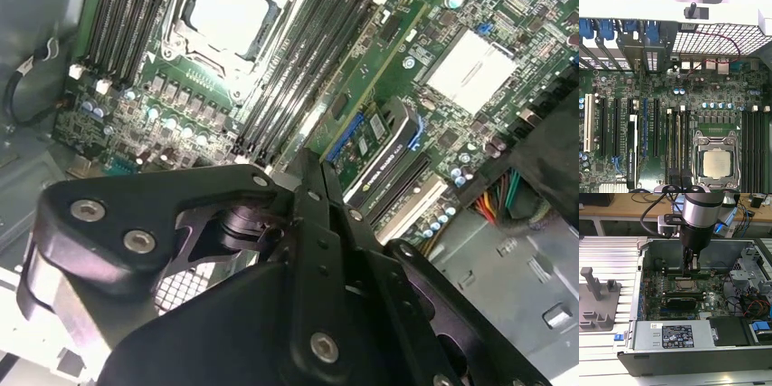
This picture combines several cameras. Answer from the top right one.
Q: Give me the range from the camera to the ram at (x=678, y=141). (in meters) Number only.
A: 0.283
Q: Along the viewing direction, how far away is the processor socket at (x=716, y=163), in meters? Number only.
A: 0.281
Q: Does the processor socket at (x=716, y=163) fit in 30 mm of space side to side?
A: No
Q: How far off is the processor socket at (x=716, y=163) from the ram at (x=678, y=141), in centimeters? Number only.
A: 7.0
